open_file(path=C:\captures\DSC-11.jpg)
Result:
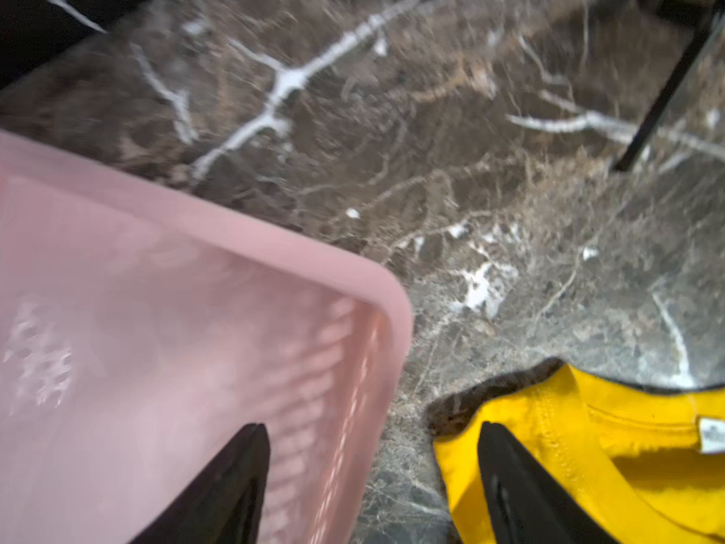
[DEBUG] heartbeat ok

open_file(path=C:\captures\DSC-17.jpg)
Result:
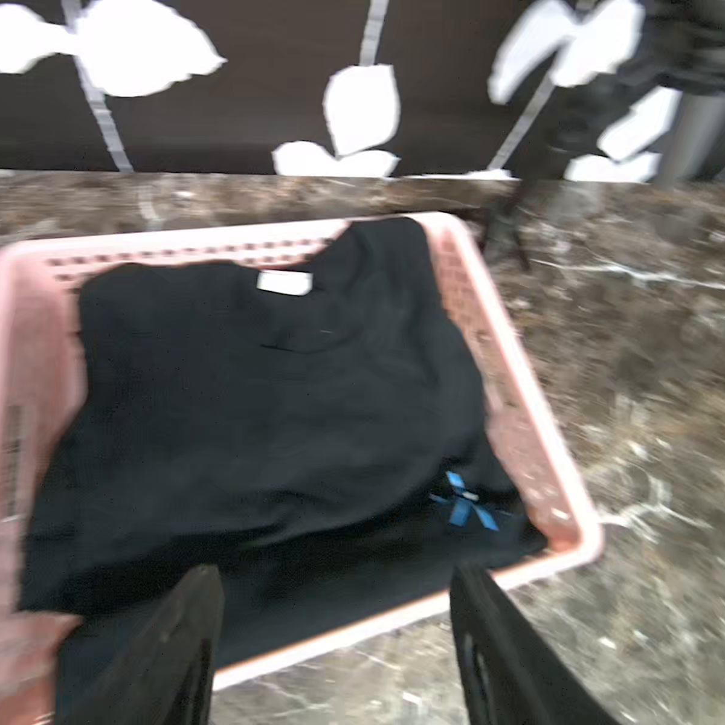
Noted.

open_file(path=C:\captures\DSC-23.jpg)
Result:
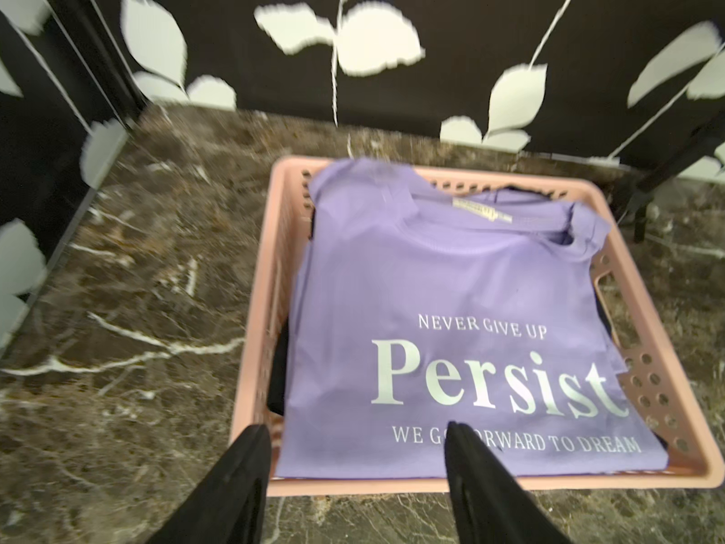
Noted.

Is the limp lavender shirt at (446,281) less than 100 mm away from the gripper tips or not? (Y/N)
N
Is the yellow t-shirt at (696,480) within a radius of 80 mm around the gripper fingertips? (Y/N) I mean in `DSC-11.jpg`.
N
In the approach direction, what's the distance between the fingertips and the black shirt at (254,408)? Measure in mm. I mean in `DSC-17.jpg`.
about 166 mm
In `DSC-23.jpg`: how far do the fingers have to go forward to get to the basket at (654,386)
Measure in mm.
about 118 mm
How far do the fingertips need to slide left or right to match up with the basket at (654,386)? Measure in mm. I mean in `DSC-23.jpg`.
right: 243 mm
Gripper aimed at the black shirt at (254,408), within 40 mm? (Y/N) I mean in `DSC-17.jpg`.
N
